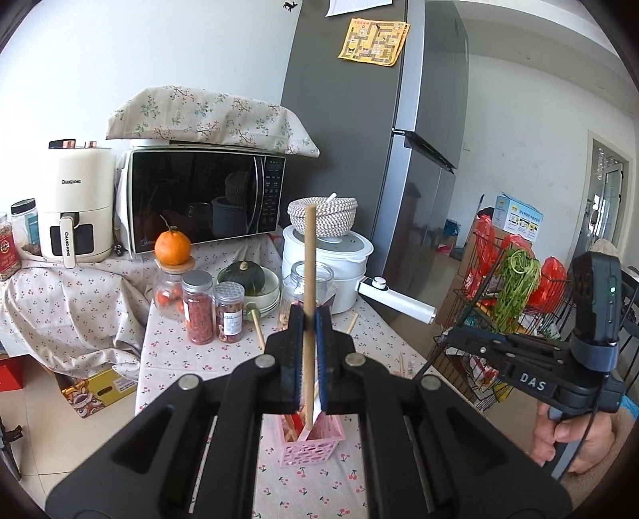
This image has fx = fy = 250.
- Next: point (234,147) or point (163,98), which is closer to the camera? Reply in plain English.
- Point (163,98) is the nearer one.
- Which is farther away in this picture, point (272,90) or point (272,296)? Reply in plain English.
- Point (272,90) is further away.
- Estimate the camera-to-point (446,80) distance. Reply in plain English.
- About 0.678 metres from the camera.
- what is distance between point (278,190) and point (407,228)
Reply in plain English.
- Estimated: 0.435 metres.
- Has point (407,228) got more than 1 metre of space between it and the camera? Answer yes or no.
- No.
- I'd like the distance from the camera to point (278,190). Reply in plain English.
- Somewhere near 0.729 metres.
